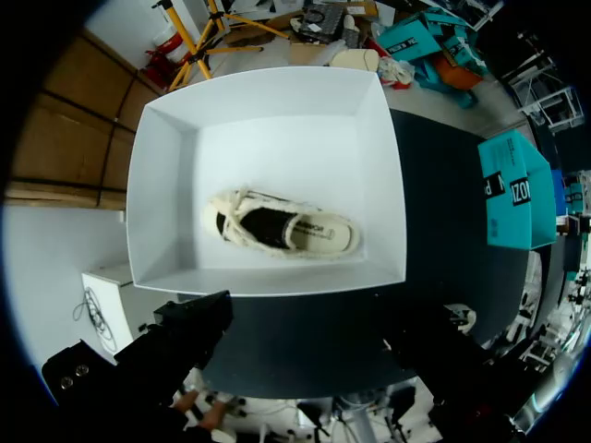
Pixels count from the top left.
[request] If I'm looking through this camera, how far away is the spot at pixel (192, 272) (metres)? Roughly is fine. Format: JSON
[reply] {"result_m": 0.30}
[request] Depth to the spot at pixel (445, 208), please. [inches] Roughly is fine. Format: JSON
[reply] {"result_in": 14}
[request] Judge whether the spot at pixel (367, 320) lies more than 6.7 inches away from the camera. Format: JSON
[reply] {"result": true}
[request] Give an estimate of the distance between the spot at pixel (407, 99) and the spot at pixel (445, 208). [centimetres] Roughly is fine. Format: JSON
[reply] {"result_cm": 62}
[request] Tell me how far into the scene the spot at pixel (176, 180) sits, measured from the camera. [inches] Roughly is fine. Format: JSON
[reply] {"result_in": 13}
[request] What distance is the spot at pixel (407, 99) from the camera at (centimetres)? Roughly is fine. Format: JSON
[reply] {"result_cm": 63}
